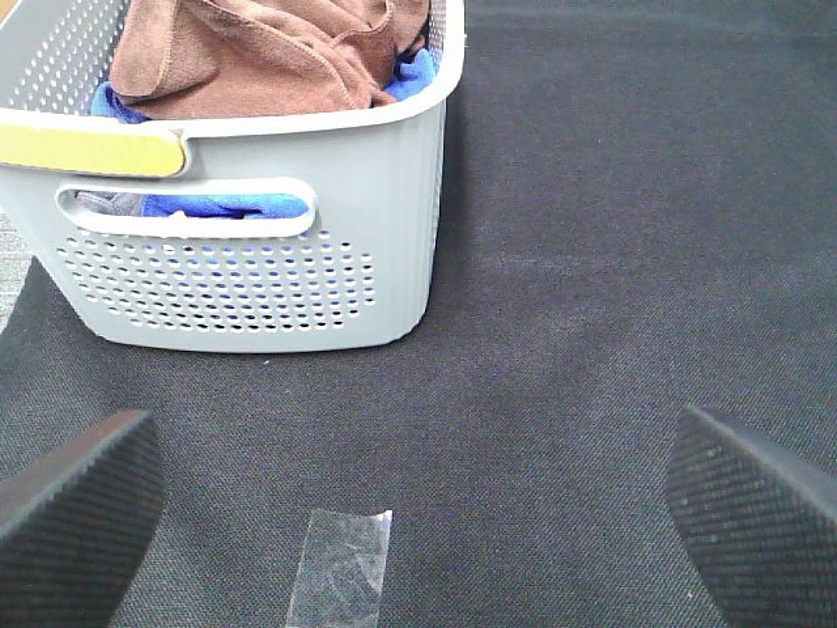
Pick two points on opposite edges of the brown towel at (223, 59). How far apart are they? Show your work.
Real span ≈ 21.4 cm
Edges: (115, 59), (394, 59)
Span in the image = 394 − 115 = 279 px
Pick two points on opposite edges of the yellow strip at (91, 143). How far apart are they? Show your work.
Real span ≈ 2.5 cm
Edges: (89, 173), (94, 117)
Span in the image = √((94 − 89)² + (173 − 117)²) = 56 px
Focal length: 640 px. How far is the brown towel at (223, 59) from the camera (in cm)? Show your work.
Distance from the camera = focal length × real span / span in the image = 640 × 21.4 / 279 = 49.1 cm
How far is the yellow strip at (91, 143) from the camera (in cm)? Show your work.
Distance from the camera = focal length × real span / span in the image = 640 × 2.5 / 56 = 28.6 cm
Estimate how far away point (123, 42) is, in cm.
47.8
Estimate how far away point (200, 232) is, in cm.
32.4
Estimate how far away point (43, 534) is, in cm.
8.4
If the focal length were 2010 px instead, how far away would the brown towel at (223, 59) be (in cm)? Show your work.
Distance from the camera = focal length × real span / span in the image = 2010 × 21.4 / 279 = 154.2 cm
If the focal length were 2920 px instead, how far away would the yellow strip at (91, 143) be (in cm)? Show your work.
Distance from the camera = focal length × real span / span in the image = 2920 × 2.5 / 56 = 130.4 cm
